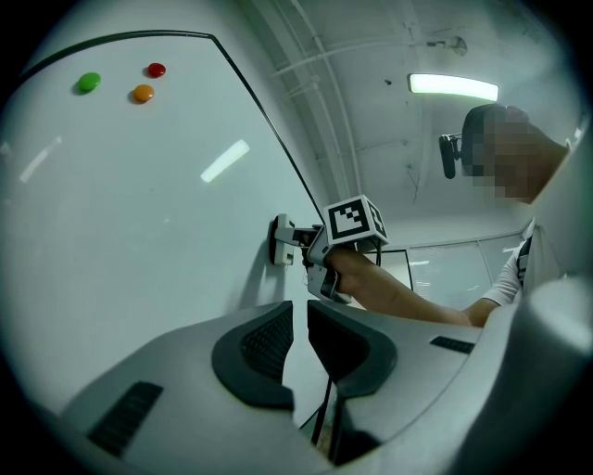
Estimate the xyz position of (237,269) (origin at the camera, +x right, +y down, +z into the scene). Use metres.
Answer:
(-0.098, 0.055, 0.215)

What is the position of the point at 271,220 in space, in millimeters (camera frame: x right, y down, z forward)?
(-60, -35, 309)

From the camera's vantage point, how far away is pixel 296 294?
0.367 metres

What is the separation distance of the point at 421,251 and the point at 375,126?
1.975m

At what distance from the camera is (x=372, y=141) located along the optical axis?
174.0 cm

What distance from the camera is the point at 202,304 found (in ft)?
0.502

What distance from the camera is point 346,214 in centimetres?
19.2

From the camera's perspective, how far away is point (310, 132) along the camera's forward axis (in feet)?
5.821

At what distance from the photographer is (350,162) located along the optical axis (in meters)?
2.078

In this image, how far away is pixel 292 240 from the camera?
24.6 cm

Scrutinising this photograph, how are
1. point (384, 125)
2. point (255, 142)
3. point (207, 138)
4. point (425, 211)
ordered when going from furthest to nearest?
point (425, 211) > point (384, 125) > point (255, 142) > point (207, 138)

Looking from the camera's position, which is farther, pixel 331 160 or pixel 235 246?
pixel 331 160

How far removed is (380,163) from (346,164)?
1.917ft

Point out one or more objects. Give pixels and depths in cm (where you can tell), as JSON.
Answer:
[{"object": "eraser", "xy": [280, 238], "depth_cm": 27.0}, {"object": "magnets", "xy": [143, 92]}, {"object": "whiteboard", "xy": [139, 214]}]

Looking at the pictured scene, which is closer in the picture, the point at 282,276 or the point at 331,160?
the point at 282,276

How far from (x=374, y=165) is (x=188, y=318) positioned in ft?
9.010

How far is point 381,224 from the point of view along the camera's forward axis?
0.200 m

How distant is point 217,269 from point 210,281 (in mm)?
19
